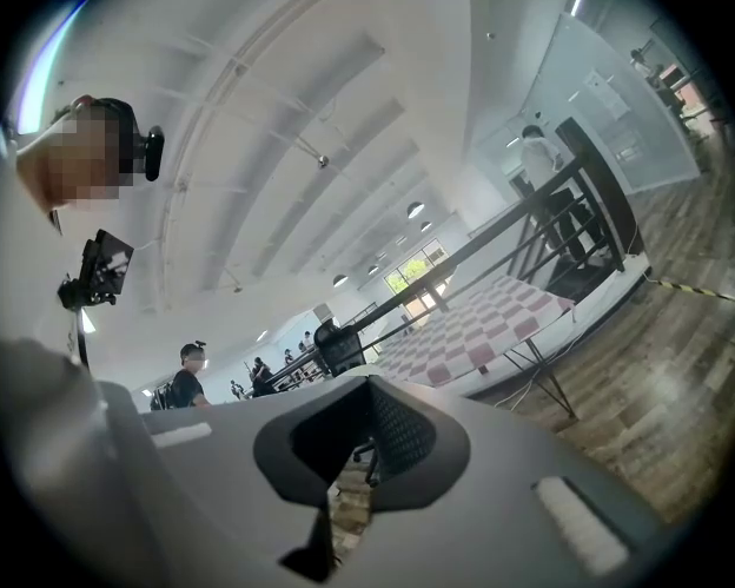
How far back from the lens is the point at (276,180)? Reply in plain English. Looking through the camera, the point at (276,180) is about 2.980 meters away.
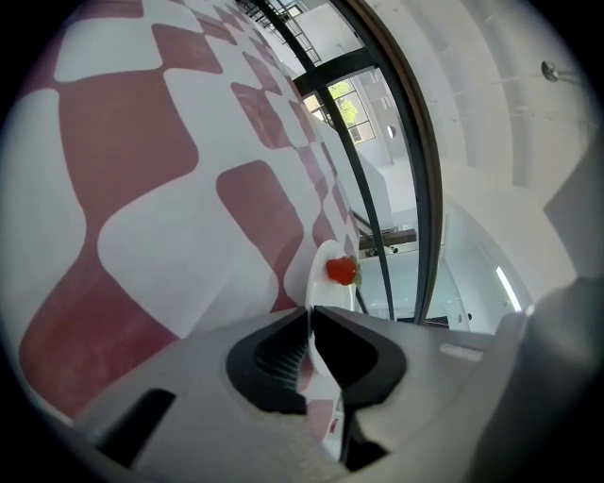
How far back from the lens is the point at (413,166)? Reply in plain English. Looking through the camera, the point at (413,166) is about 0.352 meters away.
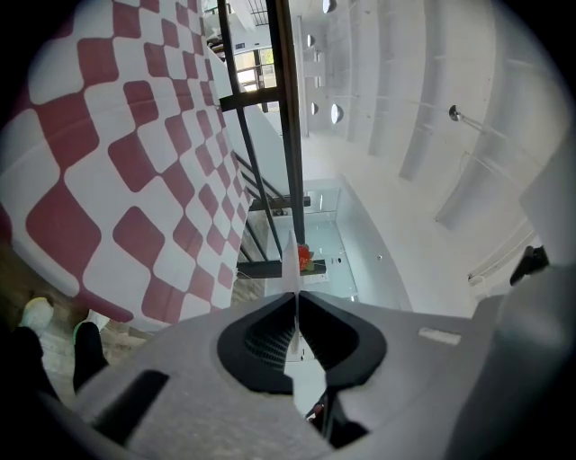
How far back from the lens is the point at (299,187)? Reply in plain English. Looking through the camera, the point at (299,187) is about 0.797 meters away.
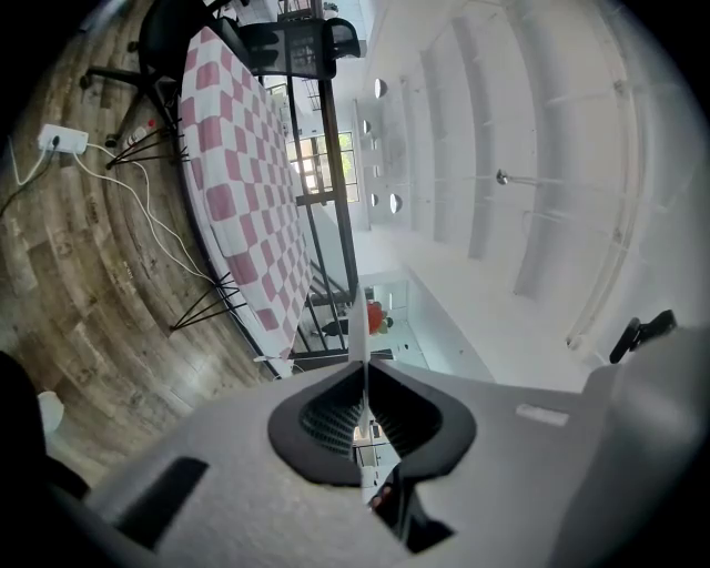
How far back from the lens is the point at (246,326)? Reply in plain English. Looking through the camera, the point at (246,326) is about 1.337 meters away.
